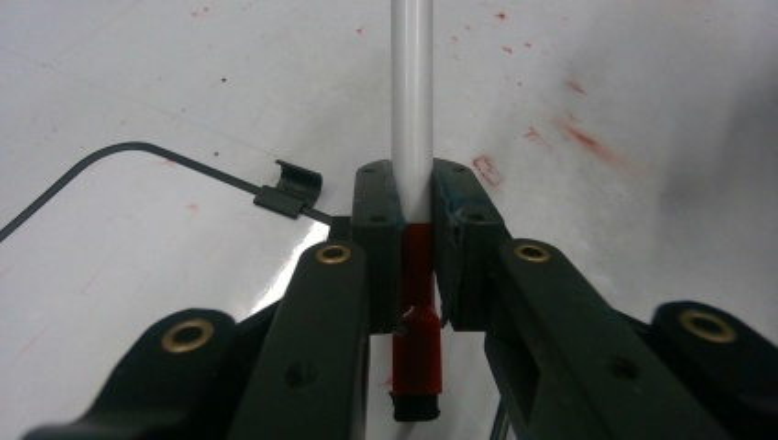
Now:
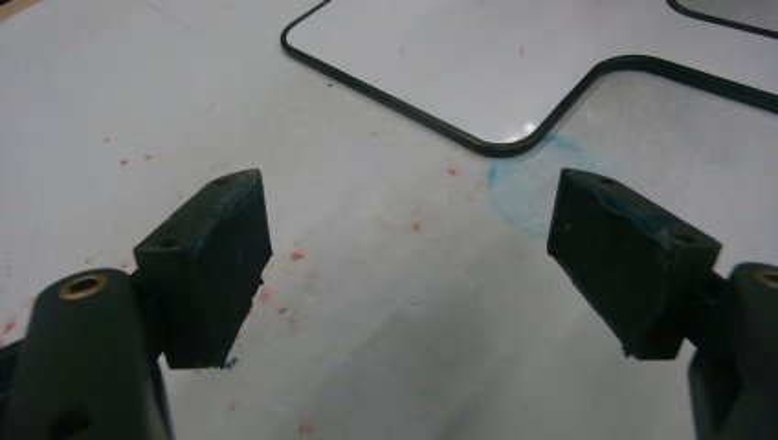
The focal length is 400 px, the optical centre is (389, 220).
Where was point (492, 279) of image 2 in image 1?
out of view
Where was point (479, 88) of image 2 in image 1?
out of view
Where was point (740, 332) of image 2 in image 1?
on the gripper
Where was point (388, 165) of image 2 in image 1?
out of view
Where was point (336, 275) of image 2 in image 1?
out of view
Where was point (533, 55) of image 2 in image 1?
out of view
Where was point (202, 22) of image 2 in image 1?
out of view
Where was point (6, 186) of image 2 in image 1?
out of view
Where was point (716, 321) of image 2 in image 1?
on the gripper
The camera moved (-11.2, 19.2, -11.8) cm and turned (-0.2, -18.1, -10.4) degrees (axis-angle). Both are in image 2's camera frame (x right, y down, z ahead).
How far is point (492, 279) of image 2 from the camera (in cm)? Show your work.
In image 1: out of view, so can't triangulate
Estimated depth ≈ 13.3 cm
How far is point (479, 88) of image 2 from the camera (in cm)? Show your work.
In image 1: out of view, so can't triangulate
Estimated depth ≈ 17.9 cm
